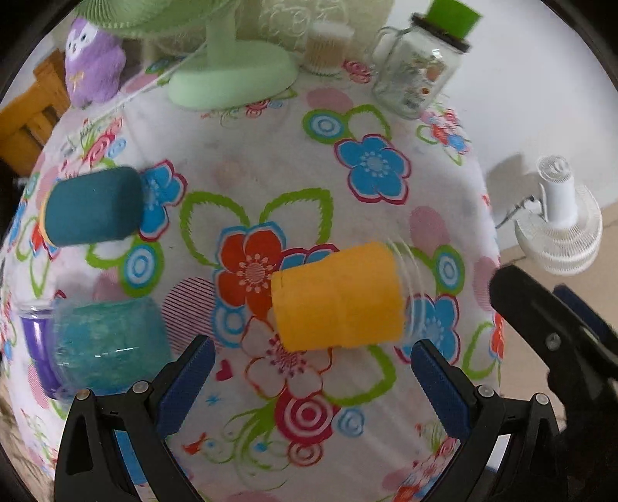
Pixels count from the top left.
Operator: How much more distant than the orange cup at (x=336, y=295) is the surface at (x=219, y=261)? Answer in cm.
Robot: approximately 5.0 centimetres
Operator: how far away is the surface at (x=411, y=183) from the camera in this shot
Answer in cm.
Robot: approximately 22.0 centimetres
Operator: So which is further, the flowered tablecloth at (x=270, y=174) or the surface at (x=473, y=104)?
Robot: the surface at (x=473, y=104)
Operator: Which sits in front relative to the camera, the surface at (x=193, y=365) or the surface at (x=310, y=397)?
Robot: the surface at (x=193, y=365)
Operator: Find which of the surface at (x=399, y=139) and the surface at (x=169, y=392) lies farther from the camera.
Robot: the surface at (x=399, y=139)
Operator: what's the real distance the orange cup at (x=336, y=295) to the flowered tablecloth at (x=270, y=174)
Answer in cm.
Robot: approximately 13.1 centimetres
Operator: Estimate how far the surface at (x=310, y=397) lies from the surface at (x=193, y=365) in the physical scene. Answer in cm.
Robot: approximately 10.8 centimetres
